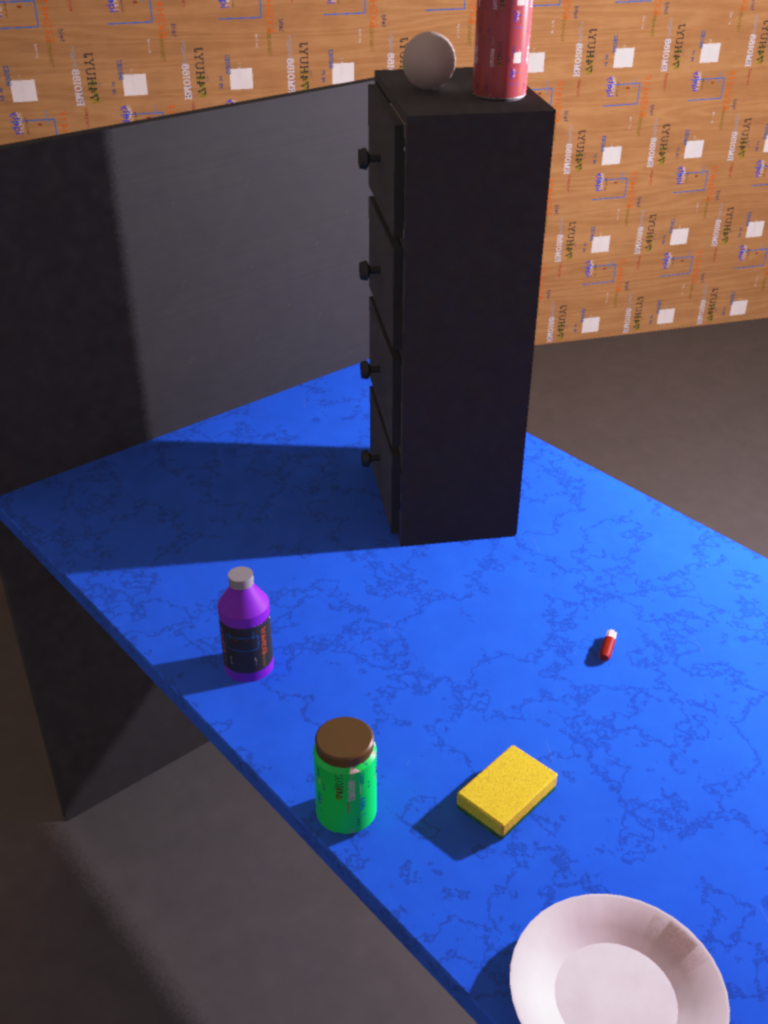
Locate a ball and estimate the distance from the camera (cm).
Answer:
(429, 60), 126.8 cm

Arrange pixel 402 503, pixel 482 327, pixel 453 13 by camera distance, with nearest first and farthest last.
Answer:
1. pixel 482 327
2. pixel 402 503
3. pixel 453 13

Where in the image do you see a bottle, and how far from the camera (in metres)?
(245,628), 1.264 metres

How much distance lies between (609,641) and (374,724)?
0.335 metres

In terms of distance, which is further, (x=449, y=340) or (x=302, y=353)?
(x=302, y=353)

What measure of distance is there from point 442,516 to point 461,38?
2.258m

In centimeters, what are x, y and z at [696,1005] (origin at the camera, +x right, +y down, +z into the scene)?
(28.6, 45.2, 95.2)

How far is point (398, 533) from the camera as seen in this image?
1.565m

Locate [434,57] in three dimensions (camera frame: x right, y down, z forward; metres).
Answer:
(0.062, -0.554, 1.267)

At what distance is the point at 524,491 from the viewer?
167.8 cm

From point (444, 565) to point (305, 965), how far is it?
819 mm

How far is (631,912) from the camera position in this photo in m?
1.024

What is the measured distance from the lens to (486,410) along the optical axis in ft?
4.733

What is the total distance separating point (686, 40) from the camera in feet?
11.237

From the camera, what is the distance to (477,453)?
4.856 feet

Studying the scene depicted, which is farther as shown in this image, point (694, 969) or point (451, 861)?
point (451, 861)

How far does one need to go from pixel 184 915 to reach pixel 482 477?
102.7 cm

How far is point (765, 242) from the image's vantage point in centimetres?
393.8

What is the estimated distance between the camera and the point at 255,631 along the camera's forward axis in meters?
1.271
